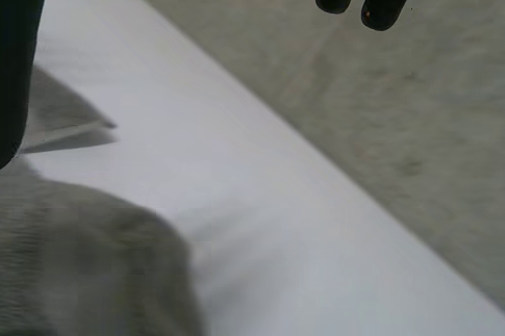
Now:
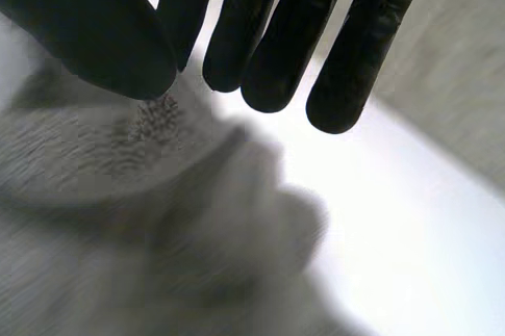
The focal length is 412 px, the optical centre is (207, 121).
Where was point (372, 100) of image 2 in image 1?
[273, 114]
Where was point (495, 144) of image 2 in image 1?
[383, 162]
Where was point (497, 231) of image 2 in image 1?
[373, 254]
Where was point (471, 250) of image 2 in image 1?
[340, 280]
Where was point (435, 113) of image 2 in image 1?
[332, 130]
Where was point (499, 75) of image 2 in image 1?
[388, 95]
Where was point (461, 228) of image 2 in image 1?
[336, 256]
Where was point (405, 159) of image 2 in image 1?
[293, 181]
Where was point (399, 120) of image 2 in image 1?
[298, 135]
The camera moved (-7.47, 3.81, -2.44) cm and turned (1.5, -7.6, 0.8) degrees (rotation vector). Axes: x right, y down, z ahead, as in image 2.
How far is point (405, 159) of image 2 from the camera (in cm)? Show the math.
In image 1: (293, 181)
Lens distortion: small
Without the rotation = (293, 181) rotated by (-1.5, 7.6, -0.8) degrees = (353, 193)
Disparity in x = 353 − 405 = -52 px
Pixels from centre = 353 − 207 = 146 px
Depth = (focal length × move right − pixels from centre × move ahead) ÷ disparity = (412 × (-7.47) − 146 × (-2.44)) ÷ (-52) = (-3077.64 − (-356.24)) ÷ (-52) = -2721.4 ÷ (-52) = 52.3 cm
